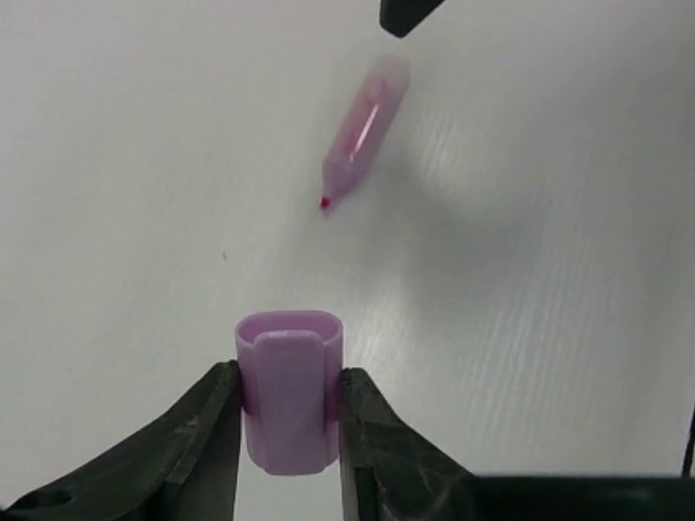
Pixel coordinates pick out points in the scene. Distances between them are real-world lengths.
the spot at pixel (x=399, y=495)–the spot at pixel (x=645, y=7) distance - 15.9 in
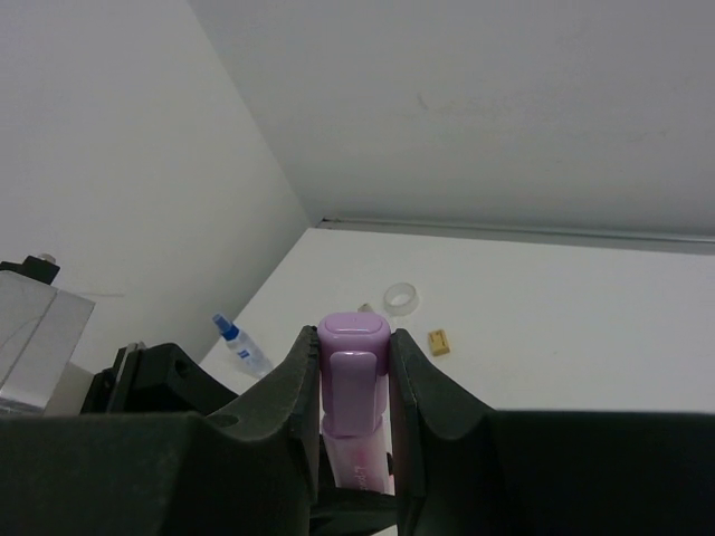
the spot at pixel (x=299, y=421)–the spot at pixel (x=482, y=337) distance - 20.4 in
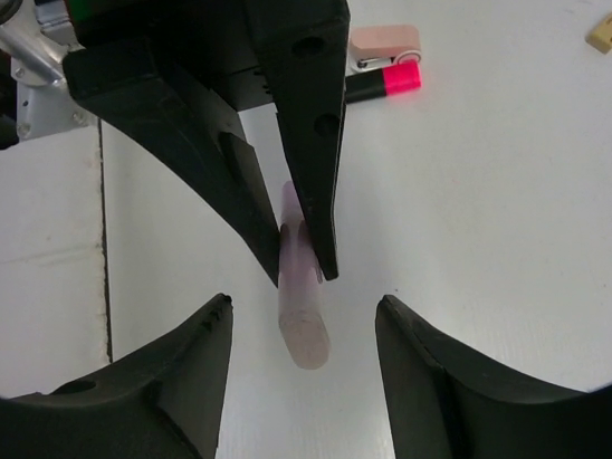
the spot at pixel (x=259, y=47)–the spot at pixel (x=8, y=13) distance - 15.4 in
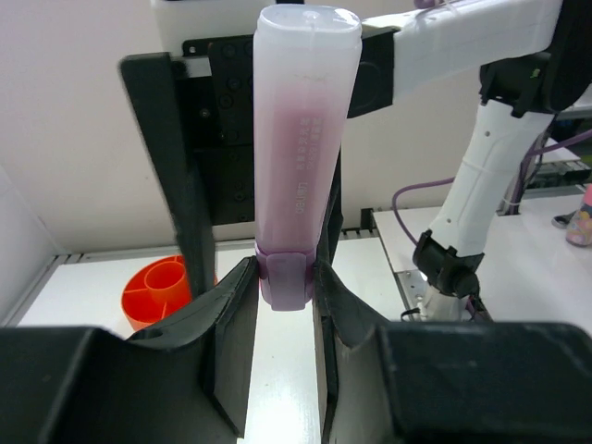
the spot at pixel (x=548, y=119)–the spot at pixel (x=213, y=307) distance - 16.9 in
